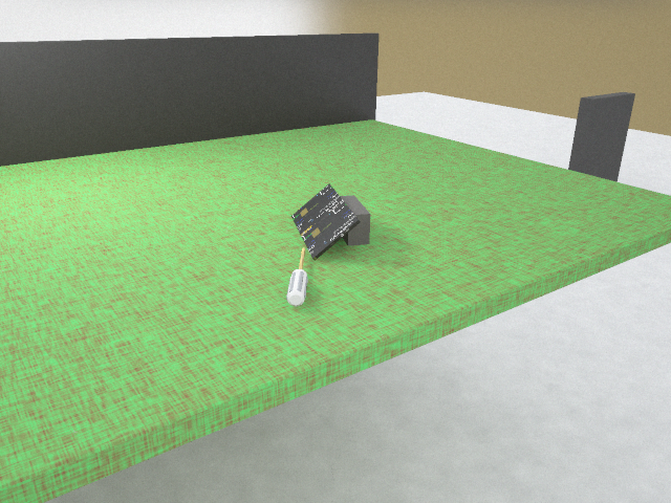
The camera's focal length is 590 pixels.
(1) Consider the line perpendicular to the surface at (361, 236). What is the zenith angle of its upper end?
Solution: 90°
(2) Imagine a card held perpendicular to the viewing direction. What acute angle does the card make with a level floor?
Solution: 67°
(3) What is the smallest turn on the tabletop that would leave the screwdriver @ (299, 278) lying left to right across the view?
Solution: 89°
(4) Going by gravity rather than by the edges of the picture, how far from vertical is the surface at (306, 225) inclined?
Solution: 51°
